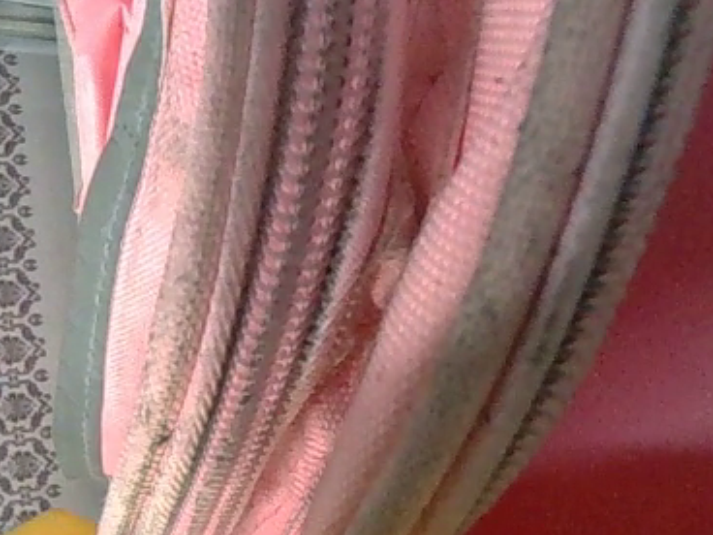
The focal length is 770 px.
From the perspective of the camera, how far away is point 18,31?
0.83 meters

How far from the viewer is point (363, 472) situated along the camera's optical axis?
0.226 ft

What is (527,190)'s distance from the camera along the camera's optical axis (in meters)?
0.06

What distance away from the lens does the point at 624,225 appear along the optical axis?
6.3 centimetres

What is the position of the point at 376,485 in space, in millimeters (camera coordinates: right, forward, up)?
(2, 68, -20)

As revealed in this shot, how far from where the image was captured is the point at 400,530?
0.228 feet

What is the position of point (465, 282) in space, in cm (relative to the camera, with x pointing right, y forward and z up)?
(0.9, 6.4, -0.1)

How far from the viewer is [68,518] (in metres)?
0.20

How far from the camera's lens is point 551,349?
0.07m

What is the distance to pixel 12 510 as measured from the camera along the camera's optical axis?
716 mm

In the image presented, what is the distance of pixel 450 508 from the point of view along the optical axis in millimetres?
70

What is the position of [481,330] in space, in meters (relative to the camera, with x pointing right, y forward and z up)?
(0.010, 0.064, -0.005)
